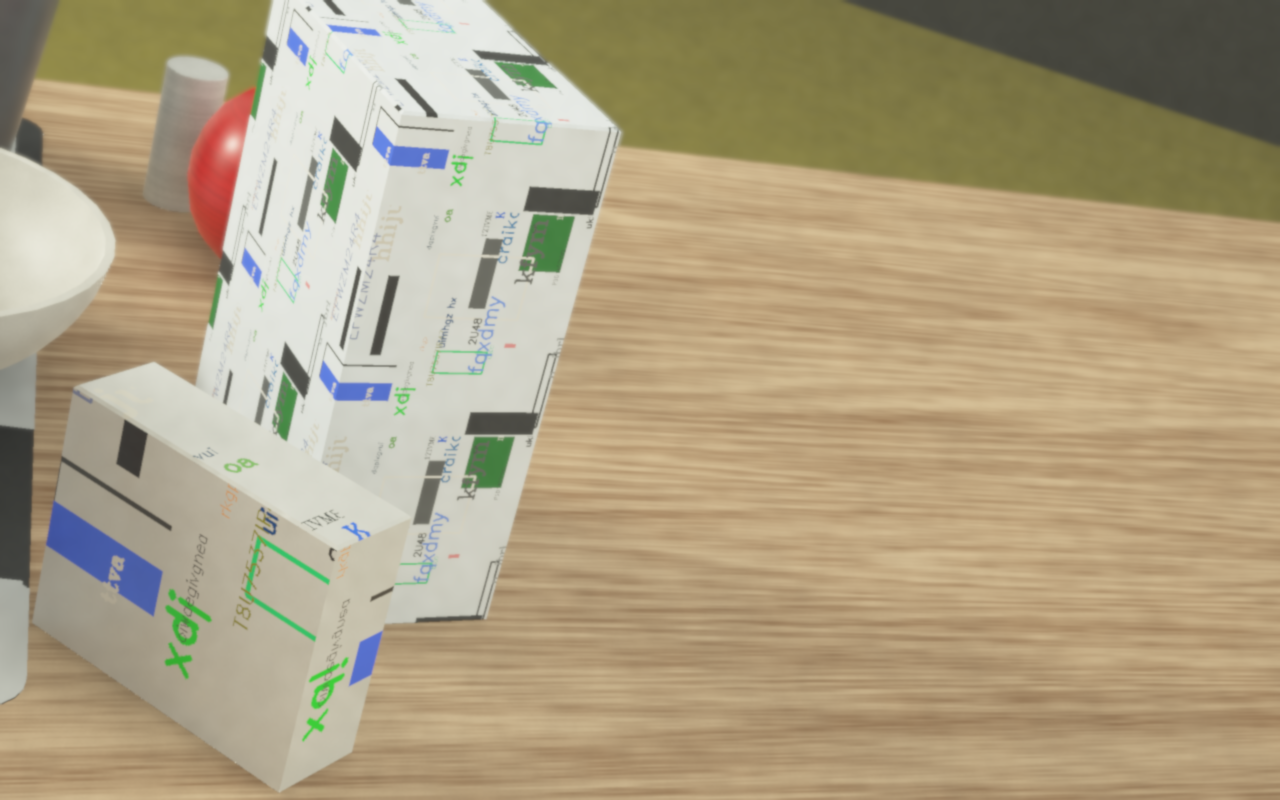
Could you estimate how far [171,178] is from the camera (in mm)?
853

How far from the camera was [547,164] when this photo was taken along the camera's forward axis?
589mm

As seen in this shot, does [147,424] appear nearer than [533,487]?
Yes

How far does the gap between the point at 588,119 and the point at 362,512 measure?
12.3cm

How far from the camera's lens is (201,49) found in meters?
2.847

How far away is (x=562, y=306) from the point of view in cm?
61.5

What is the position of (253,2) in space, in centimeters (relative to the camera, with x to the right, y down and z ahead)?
(-52.3, -53.8, 306.5)

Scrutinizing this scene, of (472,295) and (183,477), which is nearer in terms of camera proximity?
(183,477)

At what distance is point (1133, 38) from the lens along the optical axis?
12.517 ft

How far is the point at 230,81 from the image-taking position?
2.773 m

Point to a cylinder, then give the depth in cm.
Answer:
(181, 127), 84.5 cm

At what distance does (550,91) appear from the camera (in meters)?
0.607

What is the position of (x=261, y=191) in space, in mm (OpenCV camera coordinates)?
(-108, -59, 644)

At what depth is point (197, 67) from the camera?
0.847 metres

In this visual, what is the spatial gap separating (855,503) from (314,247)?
0.257m

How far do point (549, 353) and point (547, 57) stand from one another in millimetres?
2617

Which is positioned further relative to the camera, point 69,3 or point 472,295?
point 69,3
